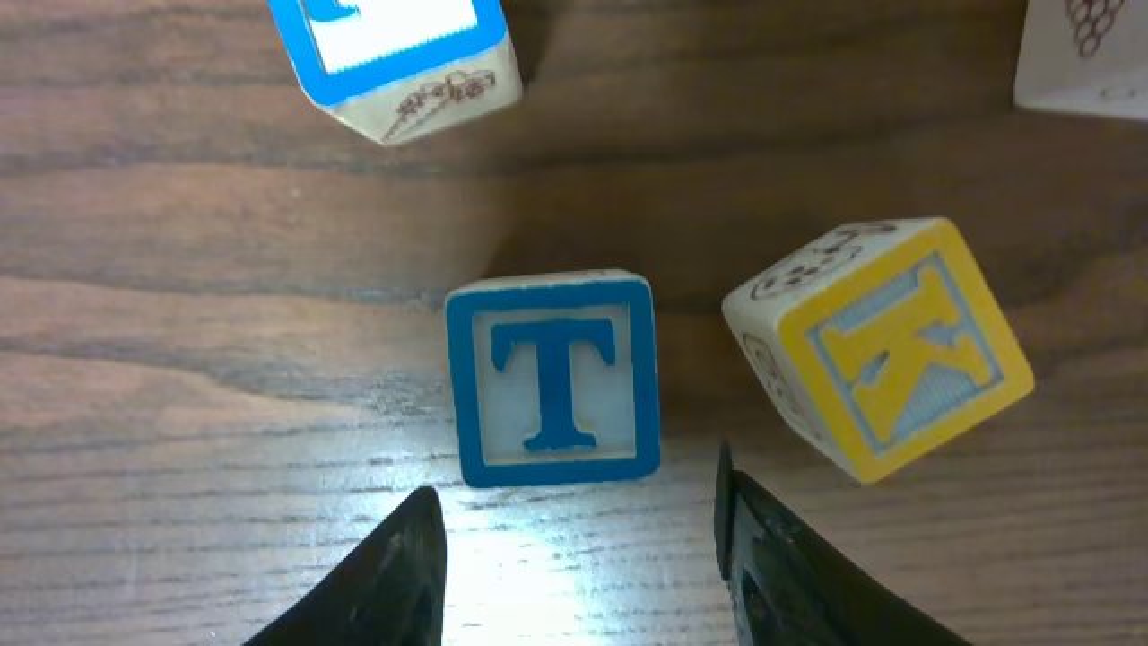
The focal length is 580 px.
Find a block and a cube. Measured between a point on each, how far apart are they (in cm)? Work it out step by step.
Block: pixel (867, 322), depth ≈ 8.4 cm
Cube: pixel (404, 63), depth ≈ 7.9 cm
Offset in the image plane ≈ 7.5 cm
Depth offset = 8.4 − 7.9 = 0.5 cm
Total distance = √(offset in the image plane² + depth offset²) = √(7.5² + 0.5²) = 7.5 cm
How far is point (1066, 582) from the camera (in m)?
0.121
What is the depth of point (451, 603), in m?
0.121
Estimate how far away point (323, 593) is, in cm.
6.3
